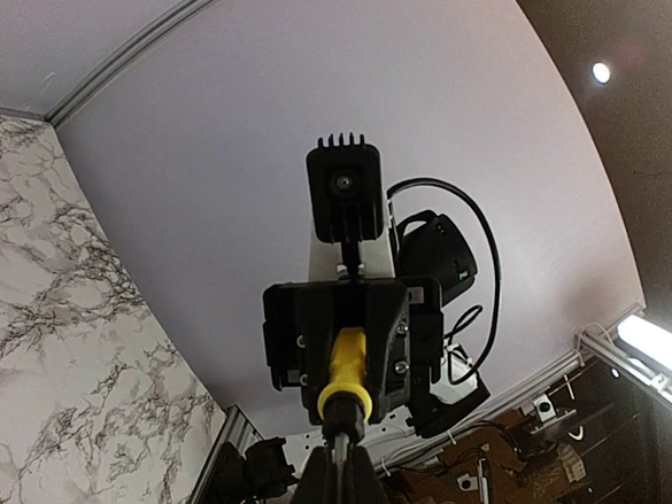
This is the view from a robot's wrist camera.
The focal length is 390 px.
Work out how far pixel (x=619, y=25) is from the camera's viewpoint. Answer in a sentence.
The distance between the lens and pixel (x=619, y=25) is 1385 mm.
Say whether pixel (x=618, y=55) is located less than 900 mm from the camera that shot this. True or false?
false
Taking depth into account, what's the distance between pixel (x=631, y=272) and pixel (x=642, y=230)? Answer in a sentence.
The straight-line distance between pixel (x=631, y=272) and pixel (x=642, y=230) is 1759 mm.
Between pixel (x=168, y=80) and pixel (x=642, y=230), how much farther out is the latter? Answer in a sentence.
Taking pixel (x=168, y=80) as the reference, pixel (x=642, y=230) is farther away by 1272 mm.
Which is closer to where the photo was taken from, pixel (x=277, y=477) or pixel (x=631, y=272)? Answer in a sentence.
Of pixel (x=277, y=477) and pixel (x=631, y=272), the lower depth value goes to pixel (x=277, y=477).
